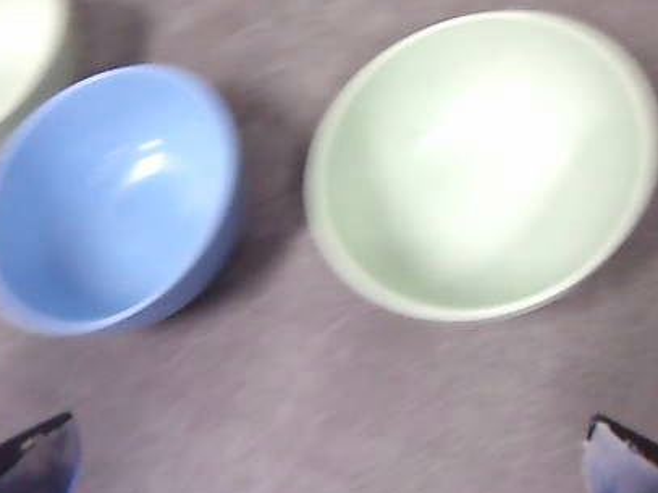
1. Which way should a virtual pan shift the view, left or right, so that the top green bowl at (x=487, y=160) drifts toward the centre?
Right
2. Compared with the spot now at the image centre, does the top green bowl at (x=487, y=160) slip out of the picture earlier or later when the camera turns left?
Earlier
